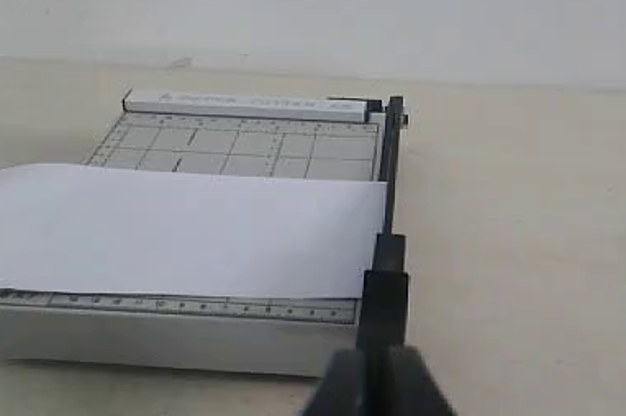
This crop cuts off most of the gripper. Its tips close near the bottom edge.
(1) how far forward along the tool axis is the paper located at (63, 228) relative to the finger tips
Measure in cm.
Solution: Around 28.5 centimetres to go.
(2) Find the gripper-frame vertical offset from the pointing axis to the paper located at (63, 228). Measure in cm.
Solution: You'd move 9.2 centimetres down.
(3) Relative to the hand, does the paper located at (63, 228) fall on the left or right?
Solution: Pretty sure it's left.
